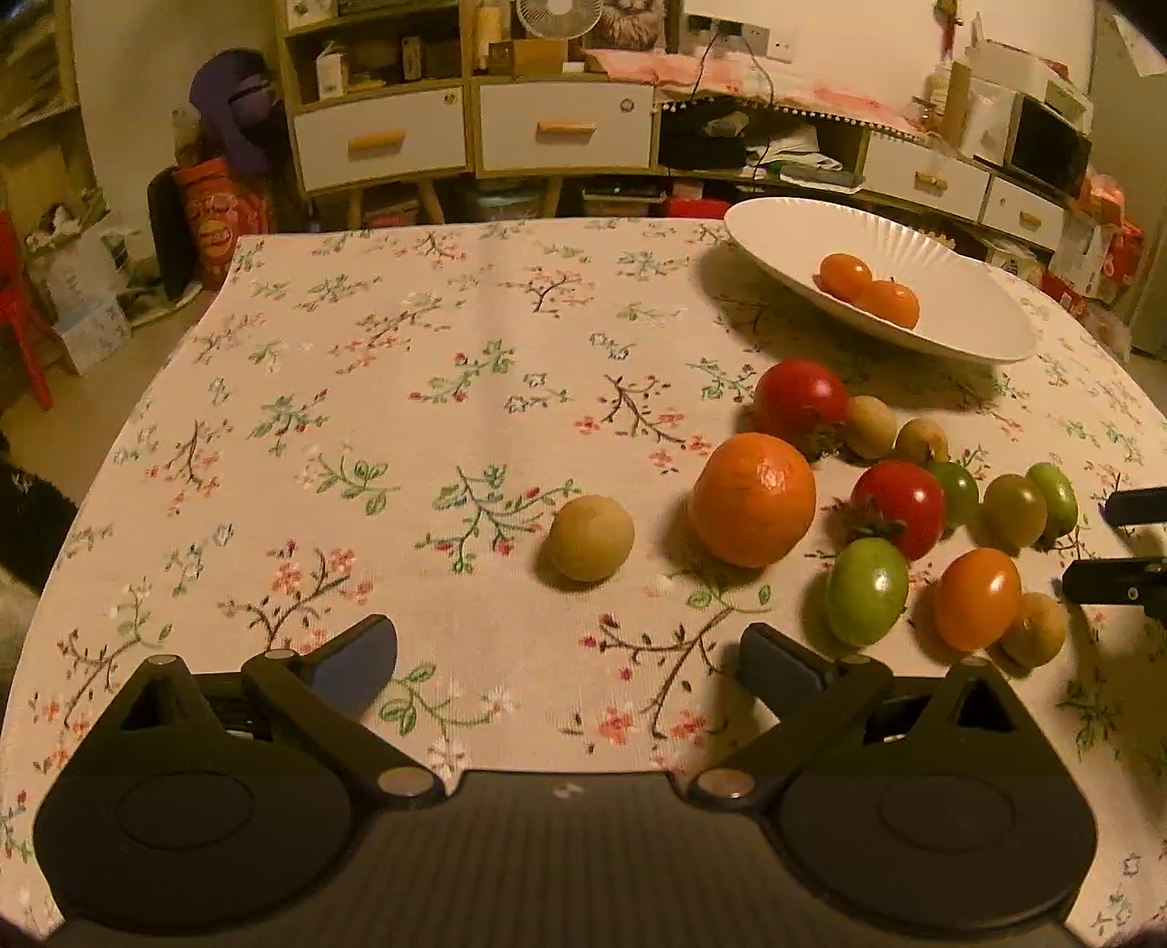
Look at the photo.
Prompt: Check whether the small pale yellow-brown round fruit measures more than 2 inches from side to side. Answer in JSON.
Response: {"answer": false}

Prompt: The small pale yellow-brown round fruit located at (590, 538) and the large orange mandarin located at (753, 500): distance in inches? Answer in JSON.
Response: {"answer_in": 1.9}

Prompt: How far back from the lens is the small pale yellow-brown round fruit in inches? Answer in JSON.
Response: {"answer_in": 6.1}

